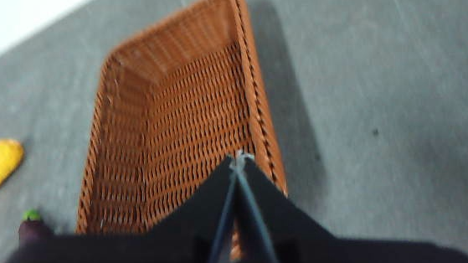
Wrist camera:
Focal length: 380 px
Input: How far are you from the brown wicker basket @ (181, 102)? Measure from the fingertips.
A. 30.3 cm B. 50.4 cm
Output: A
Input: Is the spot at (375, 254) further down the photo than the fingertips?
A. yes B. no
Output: A
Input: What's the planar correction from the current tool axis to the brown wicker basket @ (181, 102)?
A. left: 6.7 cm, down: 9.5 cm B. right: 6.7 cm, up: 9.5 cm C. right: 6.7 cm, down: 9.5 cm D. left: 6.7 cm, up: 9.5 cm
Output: A
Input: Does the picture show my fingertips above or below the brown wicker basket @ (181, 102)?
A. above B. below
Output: B
